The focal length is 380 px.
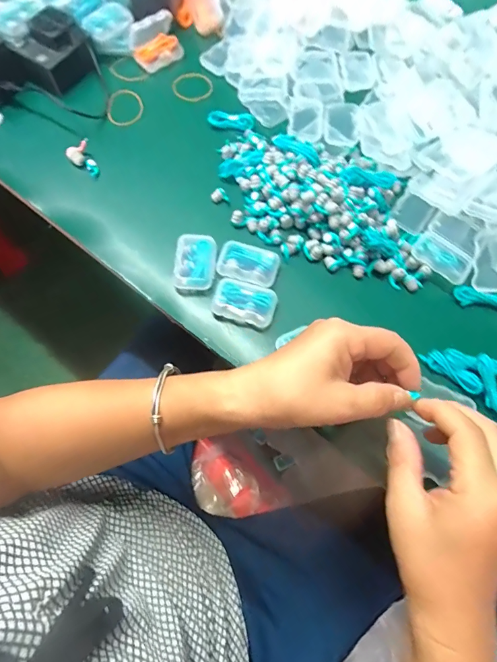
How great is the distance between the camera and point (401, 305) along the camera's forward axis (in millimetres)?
377

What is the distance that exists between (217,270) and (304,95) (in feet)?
0.771

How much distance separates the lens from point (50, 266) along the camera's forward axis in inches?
42.16

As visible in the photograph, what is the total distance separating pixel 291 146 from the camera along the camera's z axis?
383 mm

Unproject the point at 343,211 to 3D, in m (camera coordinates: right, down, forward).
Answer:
(0.087, -0.109, 0.345)

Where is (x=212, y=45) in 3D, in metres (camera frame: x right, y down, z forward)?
(-0.043, -0.341, 0.452)

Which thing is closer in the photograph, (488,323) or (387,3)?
(488,323)

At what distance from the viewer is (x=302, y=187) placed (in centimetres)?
35.7

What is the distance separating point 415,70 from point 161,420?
47.2cm

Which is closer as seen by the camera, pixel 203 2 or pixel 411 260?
pixel 411 260

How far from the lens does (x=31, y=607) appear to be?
21.1 centimetres

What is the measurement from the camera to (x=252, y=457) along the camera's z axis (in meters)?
0.990

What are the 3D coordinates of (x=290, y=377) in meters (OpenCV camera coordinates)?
(0.026, 0.028, 0.233)

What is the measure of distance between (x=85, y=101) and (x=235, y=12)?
0.215m

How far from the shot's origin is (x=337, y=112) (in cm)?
41.9

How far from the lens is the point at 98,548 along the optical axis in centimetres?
28.7

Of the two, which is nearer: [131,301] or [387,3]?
[387,3]

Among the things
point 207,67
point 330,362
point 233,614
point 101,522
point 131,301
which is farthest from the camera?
point 131,301

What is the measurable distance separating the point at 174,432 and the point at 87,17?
471 mm

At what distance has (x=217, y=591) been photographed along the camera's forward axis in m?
0.350

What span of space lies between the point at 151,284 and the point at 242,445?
73.1 cm

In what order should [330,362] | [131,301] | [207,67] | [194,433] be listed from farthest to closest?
[131,301]
[207,67]
[194,433]
[330,362]

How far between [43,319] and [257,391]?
1125 mm
